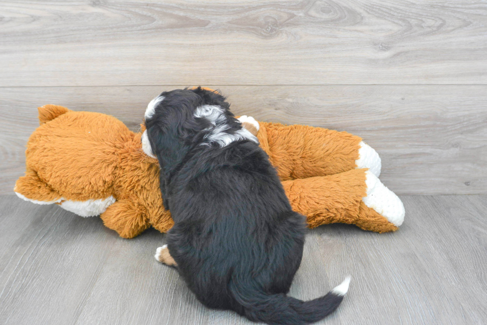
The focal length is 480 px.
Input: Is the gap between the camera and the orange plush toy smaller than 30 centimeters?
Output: No.
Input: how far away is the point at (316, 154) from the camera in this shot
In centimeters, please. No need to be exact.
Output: It's about 78 centimeters away.
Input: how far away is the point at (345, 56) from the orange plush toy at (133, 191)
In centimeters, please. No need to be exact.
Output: 40 centimeters or so.
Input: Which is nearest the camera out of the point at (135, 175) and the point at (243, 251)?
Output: The point at (243, 251) is nearer.
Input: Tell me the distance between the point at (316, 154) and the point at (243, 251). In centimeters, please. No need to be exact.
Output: Approximately 25 centimeters.
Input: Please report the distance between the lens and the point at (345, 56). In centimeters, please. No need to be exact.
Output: Approximately 79 centimeters.
